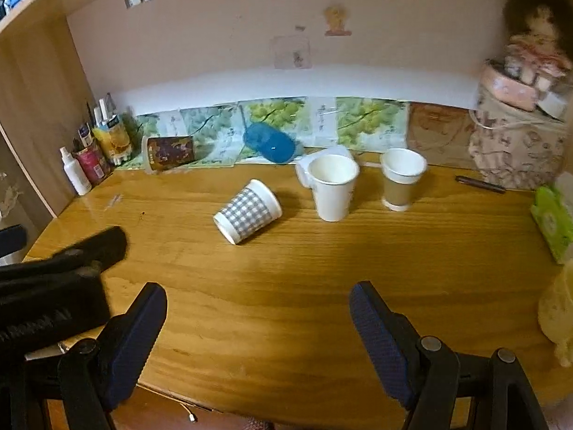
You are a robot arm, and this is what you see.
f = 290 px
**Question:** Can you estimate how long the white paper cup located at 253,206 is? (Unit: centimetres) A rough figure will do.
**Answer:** 9

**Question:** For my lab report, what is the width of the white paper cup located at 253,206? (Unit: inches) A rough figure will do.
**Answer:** 2

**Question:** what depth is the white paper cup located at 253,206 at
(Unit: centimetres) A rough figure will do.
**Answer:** 41

